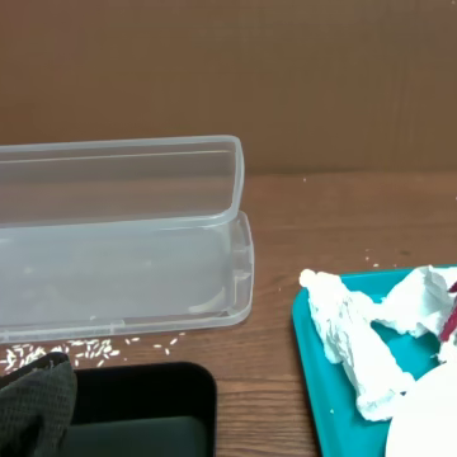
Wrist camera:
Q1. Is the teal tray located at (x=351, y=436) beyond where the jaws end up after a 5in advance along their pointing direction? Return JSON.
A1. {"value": false}

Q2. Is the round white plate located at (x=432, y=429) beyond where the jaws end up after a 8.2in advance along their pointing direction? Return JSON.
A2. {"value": false}

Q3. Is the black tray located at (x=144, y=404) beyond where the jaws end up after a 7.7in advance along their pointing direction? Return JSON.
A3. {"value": false}

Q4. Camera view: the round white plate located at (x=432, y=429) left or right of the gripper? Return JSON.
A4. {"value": "right"}

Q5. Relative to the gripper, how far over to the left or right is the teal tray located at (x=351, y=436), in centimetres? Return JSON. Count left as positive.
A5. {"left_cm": -4.8}

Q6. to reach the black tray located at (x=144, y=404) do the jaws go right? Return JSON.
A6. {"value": false}

